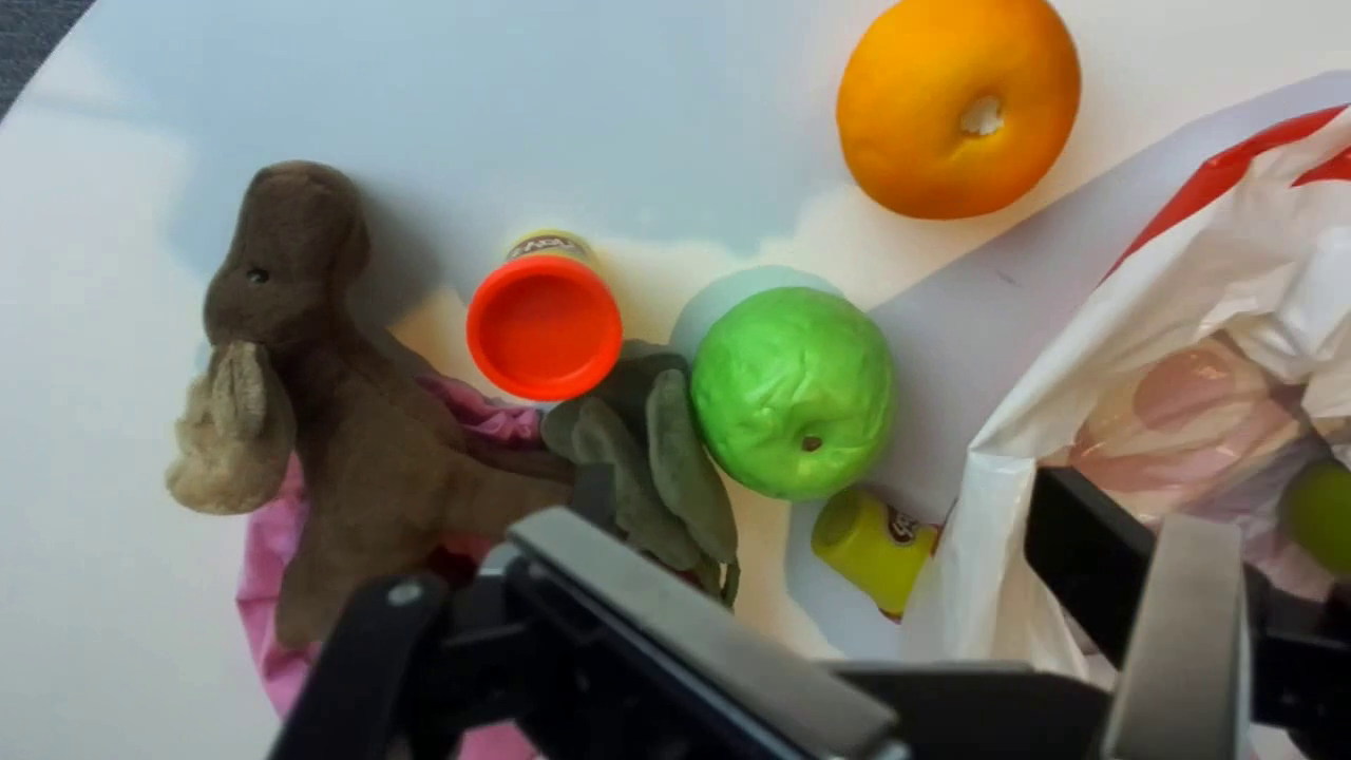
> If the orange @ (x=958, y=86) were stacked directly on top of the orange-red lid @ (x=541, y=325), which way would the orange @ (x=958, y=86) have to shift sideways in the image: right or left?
left
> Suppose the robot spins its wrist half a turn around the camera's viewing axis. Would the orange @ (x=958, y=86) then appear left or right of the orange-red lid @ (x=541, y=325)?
left
